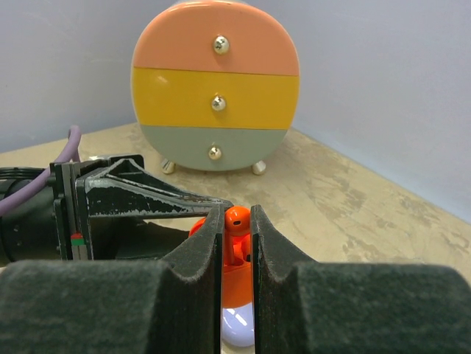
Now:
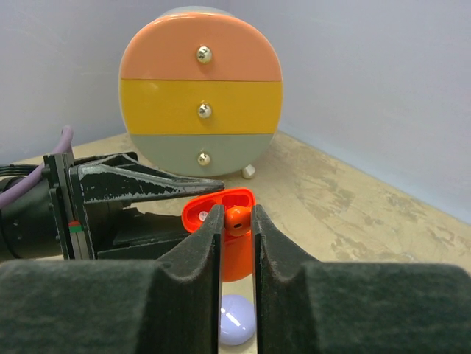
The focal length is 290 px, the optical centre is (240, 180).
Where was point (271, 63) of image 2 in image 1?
[289, 57]
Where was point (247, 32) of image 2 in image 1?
[267, 23]
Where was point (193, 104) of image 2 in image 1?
[207, 96]
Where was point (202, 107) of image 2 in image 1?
[216, 99]
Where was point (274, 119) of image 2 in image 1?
[288, 115]
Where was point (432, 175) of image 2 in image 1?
[447, 179]
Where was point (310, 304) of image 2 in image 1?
on the gripper
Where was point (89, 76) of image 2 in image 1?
[99, 63]
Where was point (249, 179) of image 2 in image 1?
[260, 175]
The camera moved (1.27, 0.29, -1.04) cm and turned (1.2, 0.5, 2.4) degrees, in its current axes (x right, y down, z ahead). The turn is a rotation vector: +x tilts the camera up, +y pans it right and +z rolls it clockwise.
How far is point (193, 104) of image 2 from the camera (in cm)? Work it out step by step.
Same point in image 1: (207, 96)
Lens distortion: small
Without the rotation = (207, 96) rotated by (-1.2, -0.5, -2.4) degrees = (201, 104)
Parallax in x = 201 − 193 = 8 px, too small to triangulate
Estimated depth ≈ 40.2 cm
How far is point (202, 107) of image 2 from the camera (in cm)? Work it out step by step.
Same point in image 1: (216, 99)
Lens distortion: small
Without the rotation = (216, 99) rotated by (-1.2, -0.5, -2.4) degrees = (210, 107)
Parallax in x = 210 − 202 = 8 px, too small to triangulate
Estimated depth ≈ 39.5 cm
